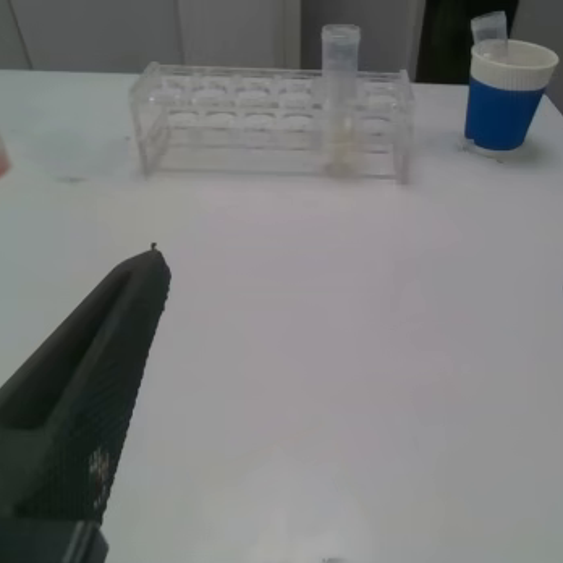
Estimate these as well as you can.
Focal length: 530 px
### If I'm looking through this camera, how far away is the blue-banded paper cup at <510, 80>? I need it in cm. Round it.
46

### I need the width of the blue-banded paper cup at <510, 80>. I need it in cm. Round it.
6

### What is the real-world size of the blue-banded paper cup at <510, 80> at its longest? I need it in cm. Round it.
10

